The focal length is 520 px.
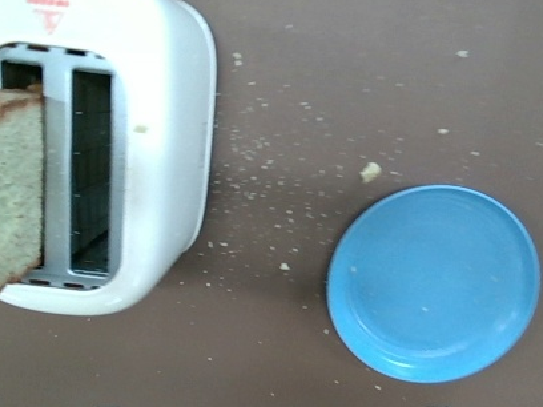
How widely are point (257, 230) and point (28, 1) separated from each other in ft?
0.873

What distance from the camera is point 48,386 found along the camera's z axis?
54.3 centimetres

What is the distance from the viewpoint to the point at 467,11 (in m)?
0.439

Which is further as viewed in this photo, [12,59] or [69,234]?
[69,234]

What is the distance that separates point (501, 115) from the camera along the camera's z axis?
1.494 feet

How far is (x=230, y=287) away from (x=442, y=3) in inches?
12.73

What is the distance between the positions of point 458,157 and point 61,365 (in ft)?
1.462

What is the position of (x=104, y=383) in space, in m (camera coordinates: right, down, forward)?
(-0.172, 0.188, 0.539)

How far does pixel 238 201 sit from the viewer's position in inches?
19.19

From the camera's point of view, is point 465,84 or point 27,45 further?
point 465,84

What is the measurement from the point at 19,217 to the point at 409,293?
34.3 cm

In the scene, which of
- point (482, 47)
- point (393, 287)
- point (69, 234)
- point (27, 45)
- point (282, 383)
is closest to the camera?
point (27, 45)

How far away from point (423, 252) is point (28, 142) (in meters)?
0.343

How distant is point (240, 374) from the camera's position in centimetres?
52.7

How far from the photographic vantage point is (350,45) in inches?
17.79

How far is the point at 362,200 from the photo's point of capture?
48.0 cm

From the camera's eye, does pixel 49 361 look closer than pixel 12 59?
No

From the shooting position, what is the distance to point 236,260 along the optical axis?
500 millimetres

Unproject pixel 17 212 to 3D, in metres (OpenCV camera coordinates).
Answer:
(-0.147, 0.005, 0.309)

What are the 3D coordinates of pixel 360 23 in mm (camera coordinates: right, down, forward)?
(77, -156, 447)

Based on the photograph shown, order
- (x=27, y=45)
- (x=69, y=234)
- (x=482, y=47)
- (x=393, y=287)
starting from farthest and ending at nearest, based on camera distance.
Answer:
(x=393, y=287) → (x=482, y=47) → (x=69, y=234) → (x=27, y=45)

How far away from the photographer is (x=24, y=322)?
529 mm

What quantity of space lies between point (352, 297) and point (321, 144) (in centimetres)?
15.0
